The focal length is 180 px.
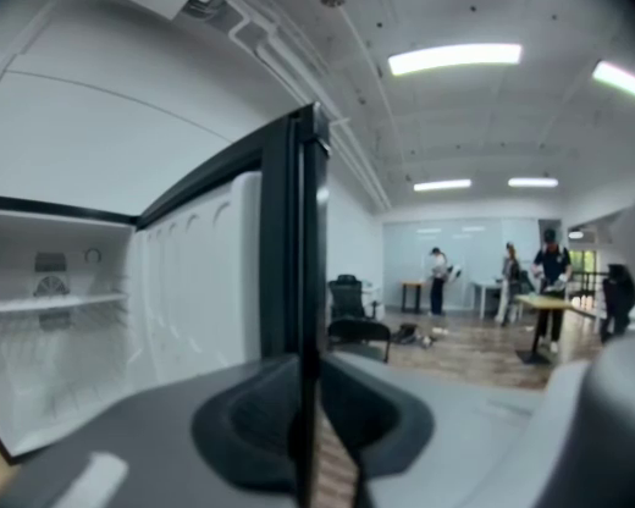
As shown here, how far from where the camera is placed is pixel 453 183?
3290 millimetres

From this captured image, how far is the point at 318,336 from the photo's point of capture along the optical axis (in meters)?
0.110

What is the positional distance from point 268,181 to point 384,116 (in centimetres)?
382.8

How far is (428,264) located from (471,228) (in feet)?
4.774

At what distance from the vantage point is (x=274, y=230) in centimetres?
11.5

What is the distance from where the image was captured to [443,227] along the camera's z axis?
419.0cm

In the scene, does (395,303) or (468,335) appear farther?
(395,303)

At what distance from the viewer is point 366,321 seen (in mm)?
1156

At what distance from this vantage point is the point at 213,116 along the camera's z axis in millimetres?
1136

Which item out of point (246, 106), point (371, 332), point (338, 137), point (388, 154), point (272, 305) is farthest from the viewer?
point (388, 154)

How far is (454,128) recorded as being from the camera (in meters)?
2.699

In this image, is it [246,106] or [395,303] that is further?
[395,303]

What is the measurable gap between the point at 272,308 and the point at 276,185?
8.1 cm

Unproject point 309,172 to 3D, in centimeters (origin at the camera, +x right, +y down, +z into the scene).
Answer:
(-0.5, -5.2, 11.3)

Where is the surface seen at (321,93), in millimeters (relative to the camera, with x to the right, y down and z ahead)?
(63, -1558, 1482)

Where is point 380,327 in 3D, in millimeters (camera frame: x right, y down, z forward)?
(417, 480, 1127)

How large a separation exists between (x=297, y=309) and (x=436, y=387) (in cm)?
8.2

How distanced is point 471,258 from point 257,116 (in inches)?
201.45

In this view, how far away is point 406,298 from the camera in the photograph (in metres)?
4.352

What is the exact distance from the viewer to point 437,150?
3538 mm

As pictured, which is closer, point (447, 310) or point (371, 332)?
point (371, 332)

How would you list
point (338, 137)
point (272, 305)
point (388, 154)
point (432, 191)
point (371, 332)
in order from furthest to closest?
point (432, 191) > point (388, 154) > point (338, 137) > point (371, 332) > point (272, 305)

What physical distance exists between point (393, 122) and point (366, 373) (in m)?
3.012
